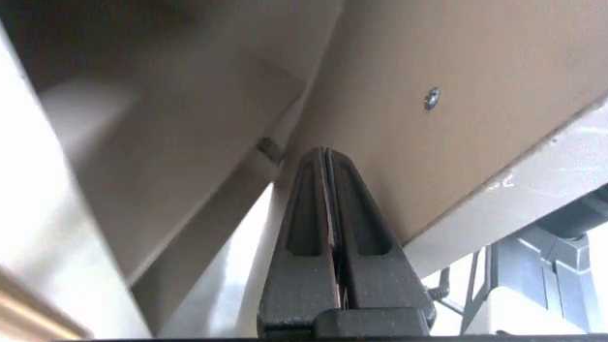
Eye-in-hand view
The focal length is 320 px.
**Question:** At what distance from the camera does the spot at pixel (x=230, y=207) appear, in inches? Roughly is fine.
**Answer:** about 25 in

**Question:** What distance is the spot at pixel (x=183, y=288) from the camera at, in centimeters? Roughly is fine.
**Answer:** about 53 cm

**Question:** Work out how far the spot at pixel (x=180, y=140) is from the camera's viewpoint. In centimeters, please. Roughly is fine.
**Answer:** about 36 cm

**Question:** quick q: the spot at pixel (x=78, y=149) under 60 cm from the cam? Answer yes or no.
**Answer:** yes

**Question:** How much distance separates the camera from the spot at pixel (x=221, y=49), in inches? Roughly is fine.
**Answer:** about 19 in

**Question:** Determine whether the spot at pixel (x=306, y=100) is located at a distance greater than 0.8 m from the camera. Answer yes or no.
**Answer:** no

